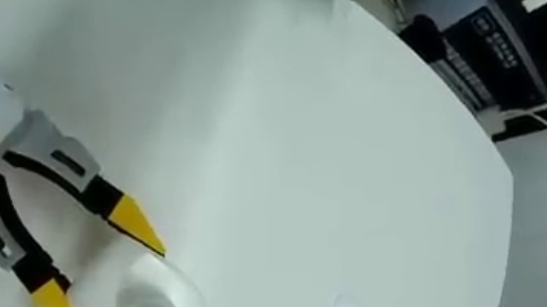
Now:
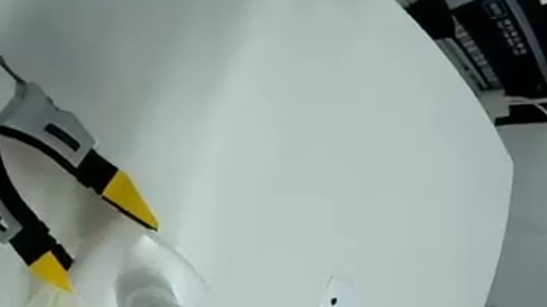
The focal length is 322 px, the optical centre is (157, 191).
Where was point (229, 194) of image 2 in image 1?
[230, 219]
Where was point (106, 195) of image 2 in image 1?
[112, 220]
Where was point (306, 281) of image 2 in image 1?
[312, 305]
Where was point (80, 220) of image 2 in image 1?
[81, 249]
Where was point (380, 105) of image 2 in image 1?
[375, 126]
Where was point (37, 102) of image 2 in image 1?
[43, 128]
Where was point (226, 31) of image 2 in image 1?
[222, 61]
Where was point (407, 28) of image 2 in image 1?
[397, 48]
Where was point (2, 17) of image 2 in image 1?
[8, 48]
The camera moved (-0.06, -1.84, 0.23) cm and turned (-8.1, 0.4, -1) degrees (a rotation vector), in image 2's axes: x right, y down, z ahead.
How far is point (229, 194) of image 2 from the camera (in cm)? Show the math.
Same point in image 1: (230, 219)
Lens distortion: small
Without the rotation = (230, 219) rotated by (8.1, -0.4, 1) degrees = (227, 175)
Shift in y = 175 - 194 = -19 px
Pixels from centre = 175 - 191 = -16 px
Depth = (focal length * move down - pixels from centre * move ahead) / shift = (322 * (-1.84) - (-16) * 0.23) / (-19) = (-592.48 - (-3.68)) / (-19) = -588.8 / (-19) = 31.0 cm
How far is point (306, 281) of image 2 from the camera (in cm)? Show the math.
Same point in image 1: (312, 305)
Lens distortion: too large to triangulate
Estimated depth ~ 33.4 cm
